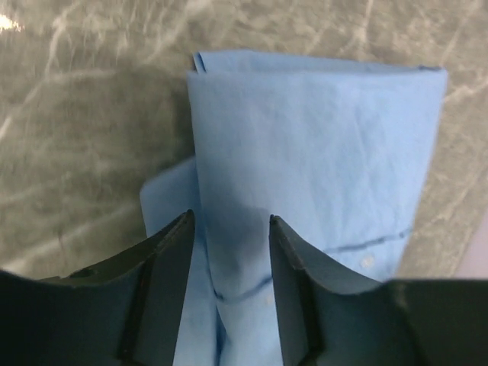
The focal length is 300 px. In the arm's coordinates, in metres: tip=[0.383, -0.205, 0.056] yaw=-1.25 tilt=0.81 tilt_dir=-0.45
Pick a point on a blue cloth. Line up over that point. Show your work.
Blue cloth: pixel (319, 142)
Going straight down, the gripper lands at: (215, 210)
Gap right in the image ≈ 0.062 m
Gap up in the image ≈ 0.032 m
Image right, in the arm's axes = (cos(yaw), sin(yaw)) = (cos(-1.25), sin(-1.25)) = (0.315, -0.949)
Image up, in the arm's axes = (-sin(yaw), cos(yaw)) = (0.949, 0.315)
Move = gap right · image right + gap up · image up = 0.062 · (0.315, -0.949) + 0.032 · (0.949, 0.315) = (0.050, -0.049) m
Target = tip + move = (0.383, -0.205) + (0.050, -0.049) = (0.433, -0.254) m
Distance to move = √(0.050² + (-0.049)²) = 0.070 m
Already lined up (within 0.02 m)? 0.070 ≥ 0.02, so no
